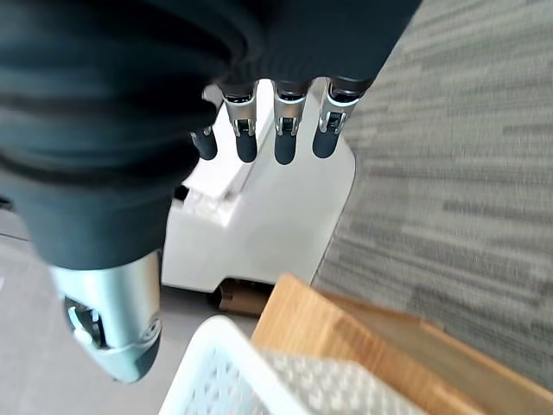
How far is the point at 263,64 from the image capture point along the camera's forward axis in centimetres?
7.7

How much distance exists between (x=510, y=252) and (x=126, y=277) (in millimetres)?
644

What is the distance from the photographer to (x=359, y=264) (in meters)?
0.717

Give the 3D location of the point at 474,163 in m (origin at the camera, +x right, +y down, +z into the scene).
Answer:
(0.455, -0.124, 0.589)

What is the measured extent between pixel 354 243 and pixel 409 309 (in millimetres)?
210

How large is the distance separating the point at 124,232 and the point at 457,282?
0.644m

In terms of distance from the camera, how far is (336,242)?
2.600 feet

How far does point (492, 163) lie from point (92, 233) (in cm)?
72.5

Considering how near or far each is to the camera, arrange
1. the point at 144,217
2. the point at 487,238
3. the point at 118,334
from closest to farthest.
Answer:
the point at 144,217 < the point at 118,334 < the point at 487,238

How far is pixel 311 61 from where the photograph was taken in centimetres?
7.8

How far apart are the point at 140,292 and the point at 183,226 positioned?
0.453 meters

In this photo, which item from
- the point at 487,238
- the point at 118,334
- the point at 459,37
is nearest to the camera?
the point at 118,334

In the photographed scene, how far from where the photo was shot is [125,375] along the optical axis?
108mm

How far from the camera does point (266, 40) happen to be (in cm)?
6.7

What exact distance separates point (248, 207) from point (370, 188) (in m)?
0.375

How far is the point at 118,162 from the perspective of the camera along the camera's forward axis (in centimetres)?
5.9

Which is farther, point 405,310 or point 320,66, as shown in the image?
point 405,310

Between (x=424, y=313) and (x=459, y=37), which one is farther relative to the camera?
(x=459, y=37)

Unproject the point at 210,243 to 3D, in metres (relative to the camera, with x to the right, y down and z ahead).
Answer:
(-0.111, 0.047, 0.569)

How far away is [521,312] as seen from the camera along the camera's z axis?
45.8cm

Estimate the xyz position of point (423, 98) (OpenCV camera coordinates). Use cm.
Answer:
(42.4, -32.5, 72.2)

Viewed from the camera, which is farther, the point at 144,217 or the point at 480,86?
the point at 480,86

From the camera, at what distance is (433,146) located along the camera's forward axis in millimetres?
667
